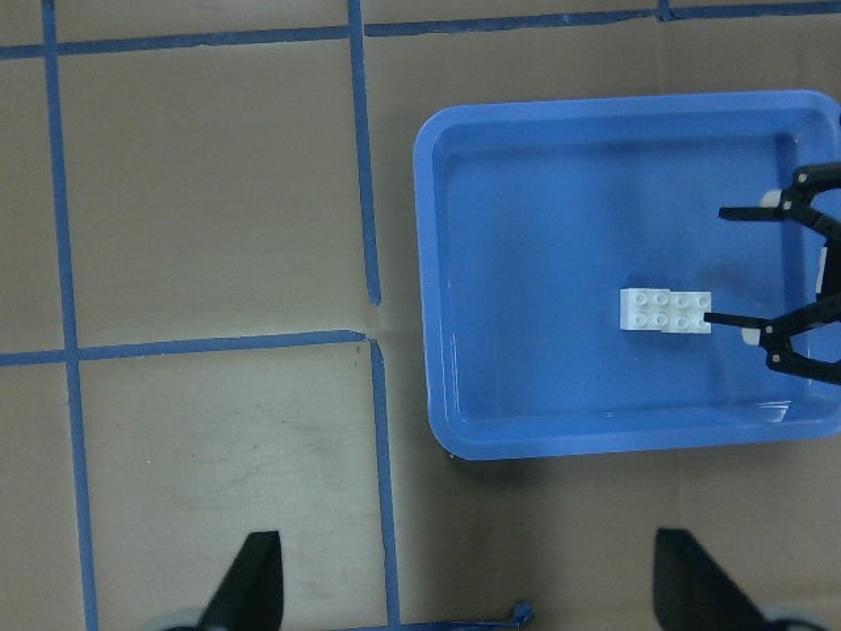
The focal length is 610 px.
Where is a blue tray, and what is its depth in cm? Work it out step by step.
Pixel: (556, 204)
Edges: (624, 99), (641, 448)
Size in the image = sqrt((641 - 624)**2 + (448 - 99)**2) = 349 px
Physical size ~ 26.5 cm
Distance = focal length * physical size / size in the image = 610 * 26.5 / 349 = 46.3 cm
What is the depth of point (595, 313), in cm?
49.2
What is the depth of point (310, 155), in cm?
48.9
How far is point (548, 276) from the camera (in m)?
0.491
